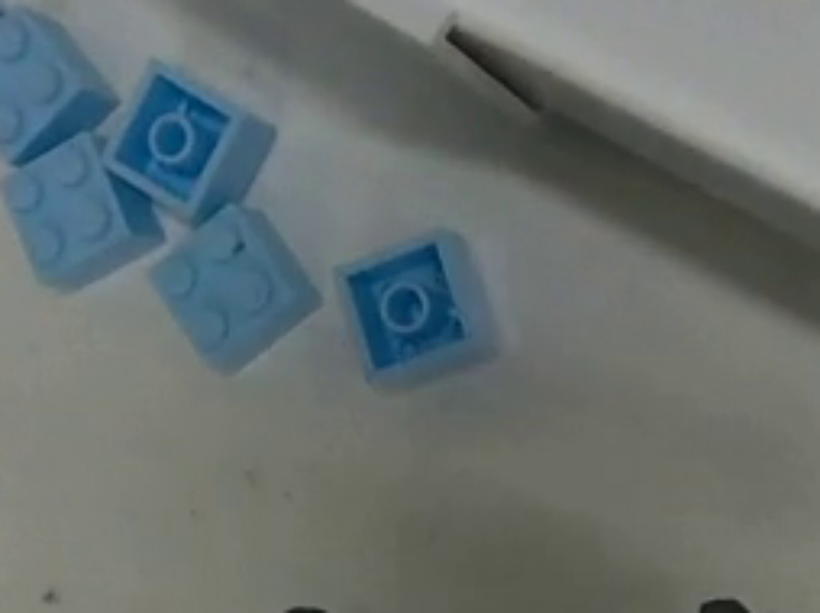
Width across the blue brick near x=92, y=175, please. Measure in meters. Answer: 0.016
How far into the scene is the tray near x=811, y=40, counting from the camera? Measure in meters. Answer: 0.157
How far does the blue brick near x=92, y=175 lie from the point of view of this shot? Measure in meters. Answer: 0.174
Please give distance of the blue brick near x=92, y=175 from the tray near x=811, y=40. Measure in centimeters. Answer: 9.7
